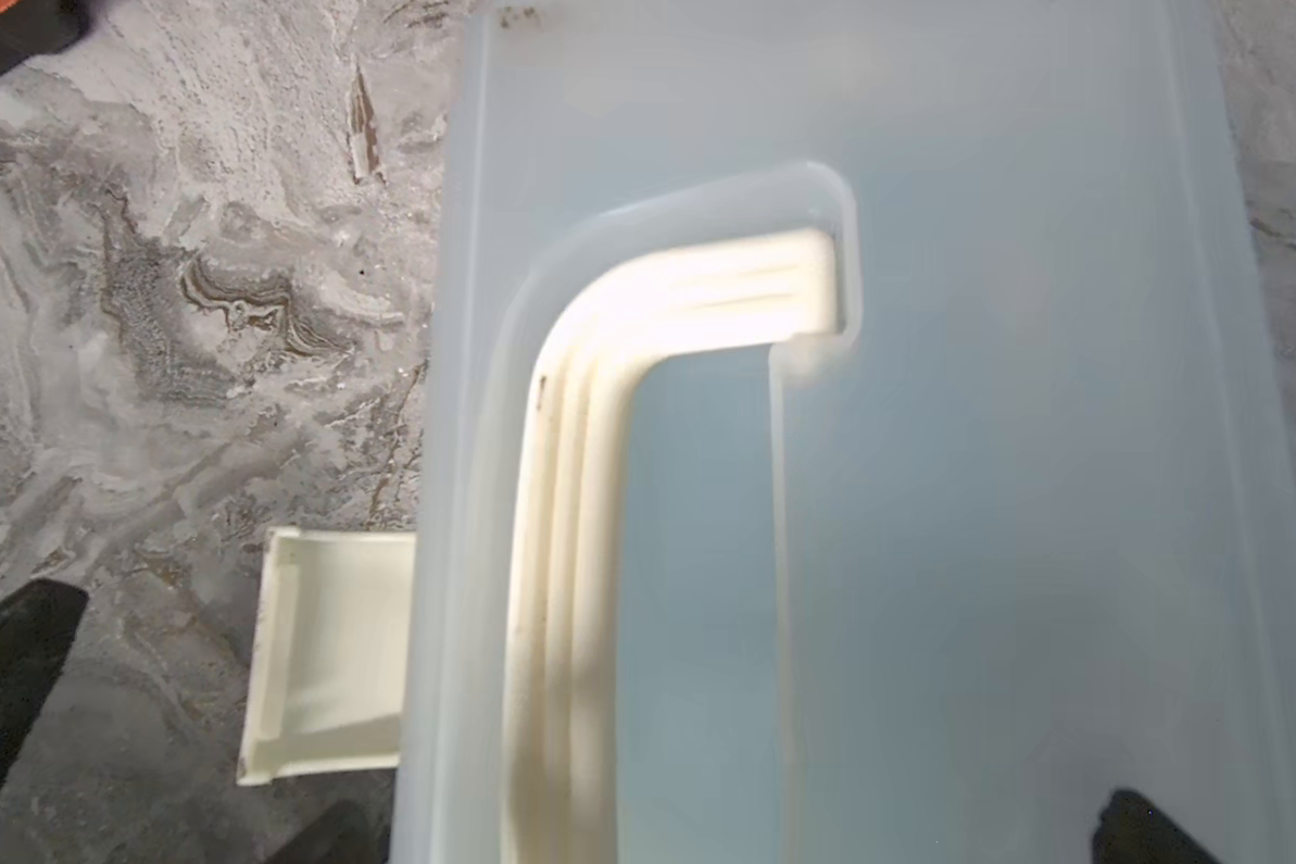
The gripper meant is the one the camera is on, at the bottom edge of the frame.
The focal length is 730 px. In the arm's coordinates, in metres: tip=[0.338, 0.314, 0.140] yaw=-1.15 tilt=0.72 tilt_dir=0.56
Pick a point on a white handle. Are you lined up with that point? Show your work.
White handle: pixel (754, 289)
Spot straight below the gripper: (804, 725)
Offset right in the picture: about 0.001 m
Offset up in the picture: about 0.073 m
Picture right, in the arm's axes = (cos(yaw), sin(yaw)) = (cos(-1.15), sin(-1.15)) = (0.408, -0.913)
Picture up, in the arm's axes = (-sin(yaw), cos(yaw)) = (0.913, 0.408)
Move = offset right * picture right + offset up * picture up = 0.001 * (0.408, -0.913) + 0.073 * (0.913, 0.408) = (0.067, 0.029) m
Target = tip + move = (0.338, 0.314) + (0.067, 0.029) = (0.405, 0.343) m
Length of the move = sqrt(0.067^2 + 0.029^2) = 0.073 m
Lined up (within 0.02 m)? 0.073 >= 0.02, so no
